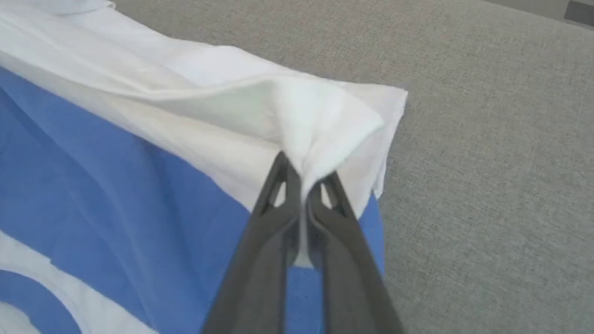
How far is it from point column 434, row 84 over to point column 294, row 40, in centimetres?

About 10.7 centimetres apart.

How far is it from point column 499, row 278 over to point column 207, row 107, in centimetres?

About 16.6 centimetres apart.

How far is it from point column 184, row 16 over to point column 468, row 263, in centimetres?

About 27.9 centimetres apart.

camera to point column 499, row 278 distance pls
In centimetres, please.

It's 19.3 centimetres away.

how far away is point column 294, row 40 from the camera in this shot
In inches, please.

Its depth is about 10.9 inches.

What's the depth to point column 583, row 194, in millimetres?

The depth is 204 millimetres.

